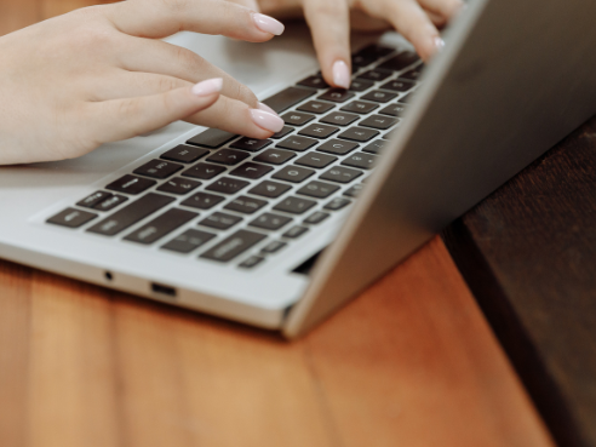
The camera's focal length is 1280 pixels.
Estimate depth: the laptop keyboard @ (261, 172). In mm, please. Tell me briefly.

The laptop keyboard @ (261, 172) is at a depth of 514 mm.

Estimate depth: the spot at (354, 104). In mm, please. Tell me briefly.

The spot at (354, 104) is at a depth of 585 mm.

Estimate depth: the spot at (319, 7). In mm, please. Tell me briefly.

The spot at (319, 7) is at a depth of 635 mm.

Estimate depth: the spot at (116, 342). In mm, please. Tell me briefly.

The spot at (116, 342) is at a depth of 447 mm.

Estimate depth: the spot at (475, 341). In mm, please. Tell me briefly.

The spot at (475, 341) is at a depth of 449 mm.

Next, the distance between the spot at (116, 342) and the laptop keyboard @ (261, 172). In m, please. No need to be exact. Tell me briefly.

From the spot at (116, 342) to the laptop keyboard @ (261, 172) it is 0.10 m.

